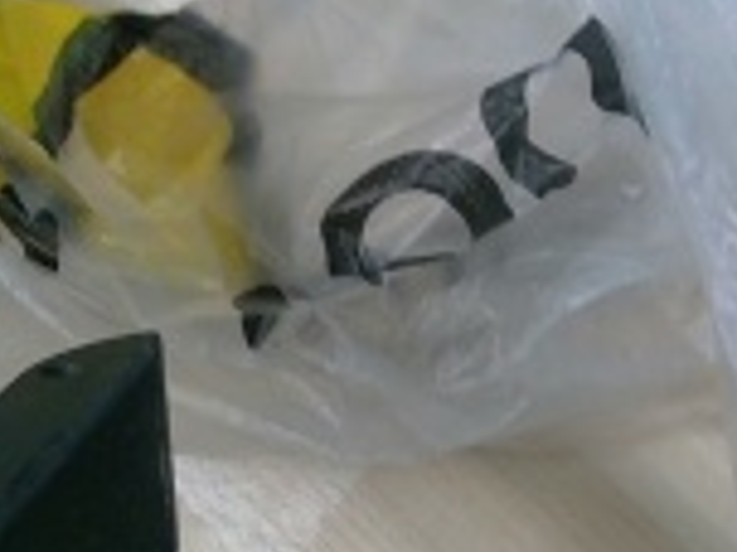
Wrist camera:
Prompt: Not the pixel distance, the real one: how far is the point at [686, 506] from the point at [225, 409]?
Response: 79 mm

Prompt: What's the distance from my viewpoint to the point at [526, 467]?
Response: 172 mm

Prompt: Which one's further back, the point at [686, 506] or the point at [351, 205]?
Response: the point at [686, 506]

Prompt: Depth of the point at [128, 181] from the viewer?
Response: 123 mm

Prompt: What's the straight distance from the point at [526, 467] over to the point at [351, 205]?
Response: 62 mm

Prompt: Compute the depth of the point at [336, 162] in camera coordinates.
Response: 134 mm

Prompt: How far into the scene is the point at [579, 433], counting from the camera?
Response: 171 mm

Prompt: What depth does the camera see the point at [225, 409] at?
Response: 183 mm

